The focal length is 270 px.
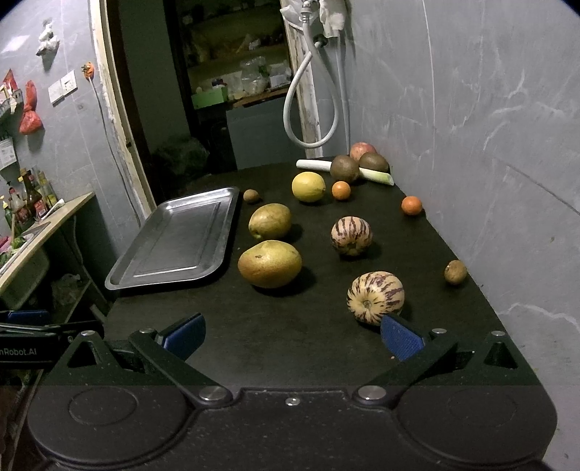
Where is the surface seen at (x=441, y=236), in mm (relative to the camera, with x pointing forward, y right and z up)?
(353, 215, 18)

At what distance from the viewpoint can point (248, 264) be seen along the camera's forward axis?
29.2cm

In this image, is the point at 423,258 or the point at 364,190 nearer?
the point at 423,258

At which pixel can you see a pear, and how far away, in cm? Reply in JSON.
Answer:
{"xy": [270, 221], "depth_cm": 36.4}

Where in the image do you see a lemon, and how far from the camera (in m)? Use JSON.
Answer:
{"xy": [308, 187], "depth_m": 0.449}

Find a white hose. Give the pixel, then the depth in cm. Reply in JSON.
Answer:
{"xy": [288, 107], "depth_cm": 73.0}

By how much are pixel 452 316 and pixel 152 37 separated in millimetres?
2461

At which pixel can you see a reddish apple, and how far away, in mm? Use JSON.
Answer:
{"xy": [363, 149], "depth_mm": 572}

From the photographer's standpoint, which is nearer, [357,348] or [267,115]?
[357,348]

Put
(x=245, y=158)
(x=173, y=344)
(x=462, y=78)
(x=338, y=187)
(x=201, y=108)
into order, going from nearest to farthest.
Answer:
(x=173, y=344) < (x=462, y=78) < (x=338, y=187) < (x=245, y=158) < (x=201, y=108)

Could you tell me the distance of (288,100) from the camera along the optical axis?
715 millimetres

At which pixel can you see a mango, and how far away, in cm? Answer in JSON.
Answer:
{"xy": [269, 263], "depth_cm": 28.2}

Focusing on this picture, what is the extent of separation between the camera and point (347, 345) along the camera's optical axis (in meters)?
0.238

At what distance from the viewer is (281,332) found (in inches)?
10.36

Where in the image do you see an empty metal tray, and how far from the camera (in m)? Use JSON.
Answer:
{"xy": [174, 239], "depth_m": 0.455}

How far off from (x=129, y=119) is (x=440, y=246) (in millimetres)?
1146

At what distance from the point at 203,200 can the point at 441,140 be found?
479mm

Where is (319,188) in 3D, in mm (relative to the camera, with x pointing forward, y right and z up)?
(450, 44, 102)

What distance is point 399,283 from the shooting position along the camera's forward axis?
0.763 feet

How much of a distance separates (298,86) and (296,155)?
51.9 centimetres

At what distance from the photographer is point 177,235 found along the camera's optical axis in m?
0.463

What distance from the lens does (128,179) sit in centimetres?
94.2

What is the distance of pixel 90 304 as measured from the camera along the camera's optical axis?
111.3 centimetres
